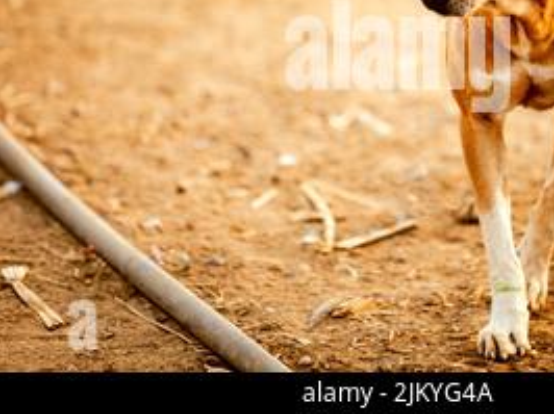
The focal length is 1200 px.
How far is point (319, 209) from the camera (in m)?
5.184
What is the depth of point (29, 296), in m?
4.359
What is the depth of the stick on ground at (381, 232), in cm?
498.0
